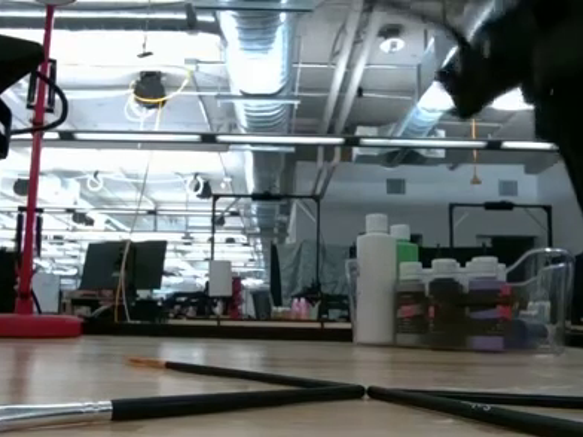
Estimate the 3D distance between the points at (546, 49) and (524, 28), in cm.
7.7
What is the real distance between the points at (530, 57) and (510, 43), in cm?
1.4
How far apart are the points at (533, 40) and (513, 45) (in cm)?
1.0
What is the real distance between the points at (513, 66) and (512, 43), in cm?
1.3
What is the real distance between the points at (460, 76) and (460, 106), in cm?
2.1
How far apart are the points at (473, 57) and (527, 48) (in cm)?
3.3
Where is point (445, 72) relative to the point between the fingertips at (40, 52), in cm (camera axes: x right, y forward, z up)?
28.3, -5.5, -3.6
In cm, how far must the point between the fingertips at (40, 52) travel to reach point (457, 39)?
29.4
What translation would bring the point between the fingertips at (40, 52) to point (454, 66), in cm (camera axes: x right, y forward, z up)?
28.6, -6.0, -3.5
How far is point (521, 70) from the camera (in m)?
0.311
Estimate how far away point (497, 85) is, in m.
0.320
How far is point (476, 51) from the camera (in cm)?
29.1
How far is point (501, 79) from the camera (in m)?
0.312
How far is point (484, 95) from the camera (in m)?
0.331
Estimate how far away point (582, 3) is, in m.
0.277
